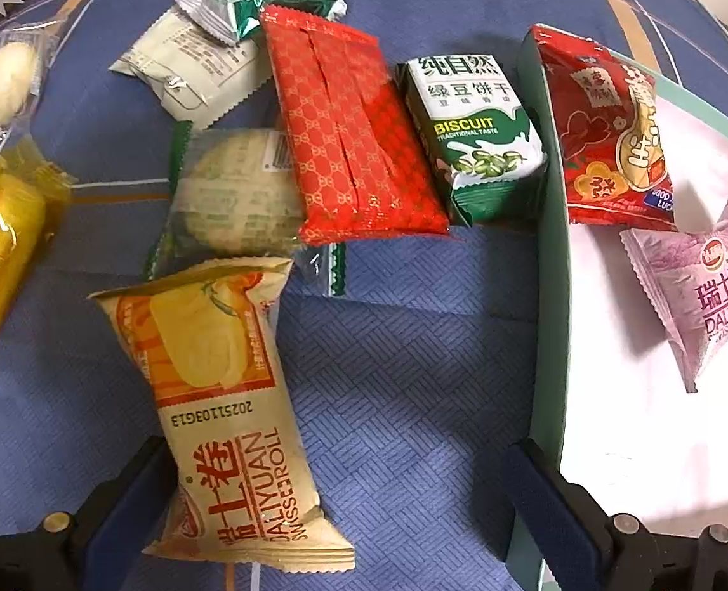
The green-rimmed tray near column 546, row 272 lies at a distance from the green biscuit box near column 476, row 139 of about 5 cm.
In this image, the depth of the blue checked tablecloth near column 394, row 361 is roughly 13 cm.
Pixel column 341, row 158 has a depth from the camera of 12 cm.
